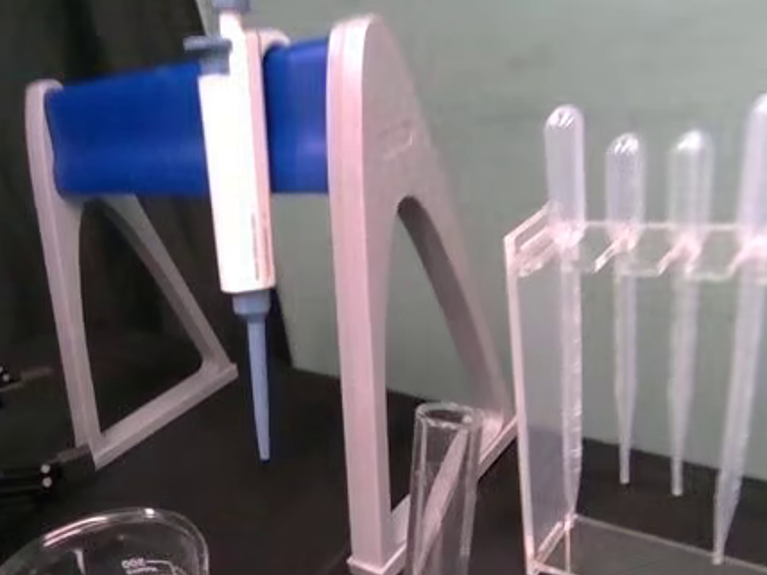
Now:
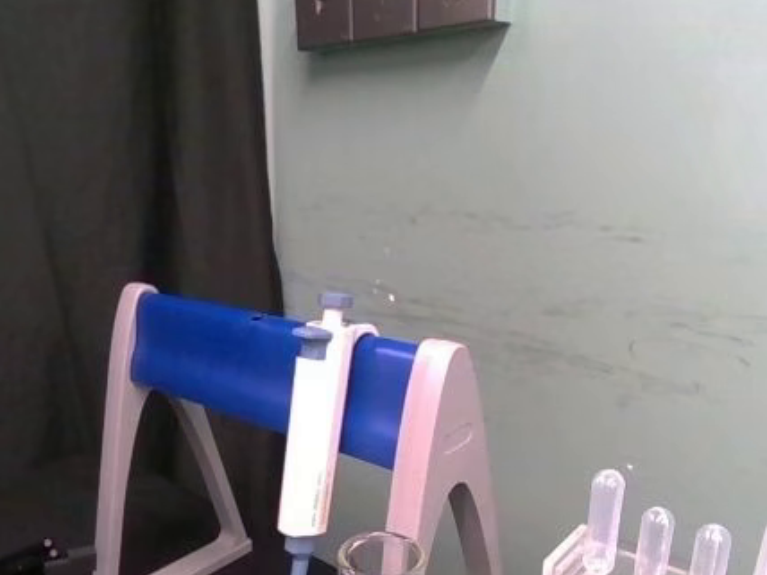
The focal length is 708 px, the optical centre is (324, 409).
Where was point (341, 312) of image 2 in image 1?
[238, 16]
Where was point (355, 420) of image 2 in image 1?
[283, 148]
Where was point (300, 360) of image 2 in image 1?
[202, 82]
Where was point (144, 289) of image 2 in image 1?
[47, 86]
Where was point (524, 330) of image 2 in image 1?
[492, 94]
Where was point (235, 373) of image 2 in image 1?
[154, 144]
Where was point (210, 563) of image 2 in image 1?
[195, 392]
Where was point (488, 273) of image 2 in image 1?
[444, 36]
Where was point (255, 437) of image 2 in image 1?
hidden
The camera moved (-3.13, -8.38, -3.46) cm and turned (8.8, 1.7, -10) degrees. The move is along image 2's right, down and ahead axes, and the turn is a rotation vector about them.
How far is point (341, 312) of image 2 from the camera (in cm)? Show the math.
Match in image 1: (238, 16)
Lens distortion: small
Corrected for the turn = (238, 16) rotated by (-8.8, -1.7, 10) degrees = (279, 137)
Disparity in y = 137 - 312 = -175 px
Pixels from centre = 137 - 409 = -272 px
Depth = (focal length · move down - pixels from centre · move ahead) / disparity = (708 · (-8.38) - (-272) · (-3.46)) / (-175) = (-5933.04 - 941.12) / (-175) = -6874.16 / (-175) = 39.3 cm
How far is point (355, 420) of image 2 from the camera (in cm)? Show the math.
Match in image 1: (283, 148)
Lens distortion: small
Corrected for the turn = (283, 148) rotated by (-8.8, -1.7, 10) degrees = (299, 260)
Disparity in y = 260 - 420 = -160 px
Pixels from centre = 260 - 409 = -149 px
Depth = (focal length · move down - pixels from centre · move ahead) / disparity = (708 · (-8.38) - (-149) · (-3.46)) / (-160) = (-5933.04 - 515.54) / (-160) = -6448.58 / (-160) = 40.3 cm
